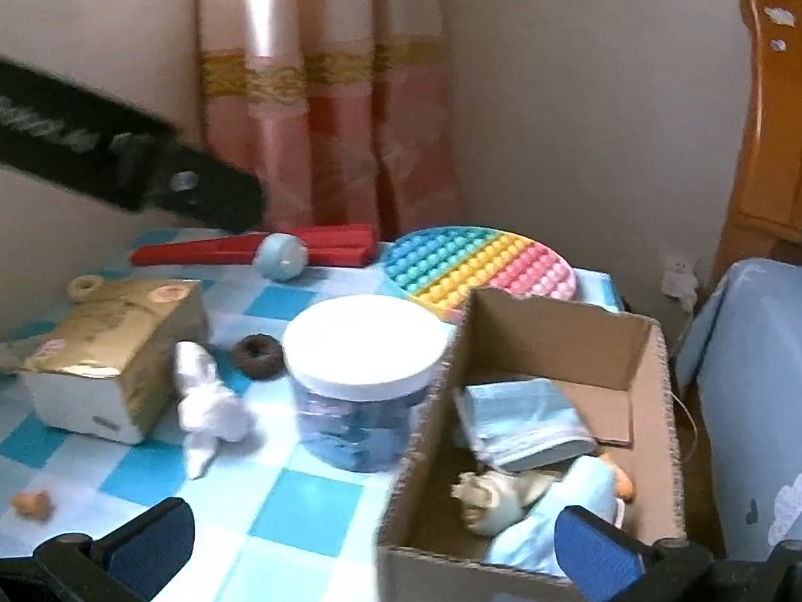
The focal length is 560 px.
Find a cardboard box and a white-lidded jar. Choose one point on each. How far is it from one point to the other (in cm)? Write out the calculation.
Cardboard box: pixel (101, 375), depth ≈ 32.1 cm
White-lidded jar: pixel (364, 358), depth ≈ 31.7 cm
Difference in the image plane ≈ 16.6 cm
Depth difference = 32.1 - 31.7 = 0.4 cm
Distance = sqrt(difference in the image plane^2 + depth difference^2) = sqrt(16.6^2 + 0.4^2) = 16.6 cm
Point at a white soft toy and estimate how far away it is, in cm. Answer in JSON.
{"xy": [214, 416], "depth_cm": 33.7}
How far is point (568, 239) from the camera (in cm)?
119.4
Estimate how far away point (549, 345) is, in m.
0.38
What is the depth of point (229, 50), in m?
0.64
